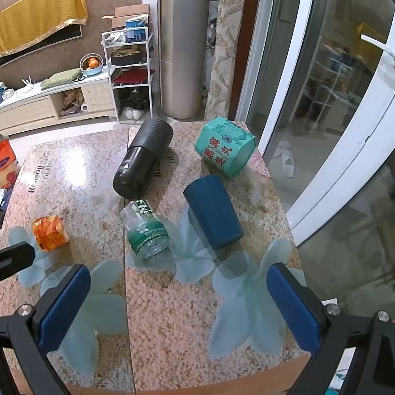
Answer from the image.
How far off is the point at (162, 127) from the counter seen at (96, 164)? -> 180mm.
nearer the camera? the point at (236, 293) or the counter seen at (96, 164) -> The point at (236, 293).
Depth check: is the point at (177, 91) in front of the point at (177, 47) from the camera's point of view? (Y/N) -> N.
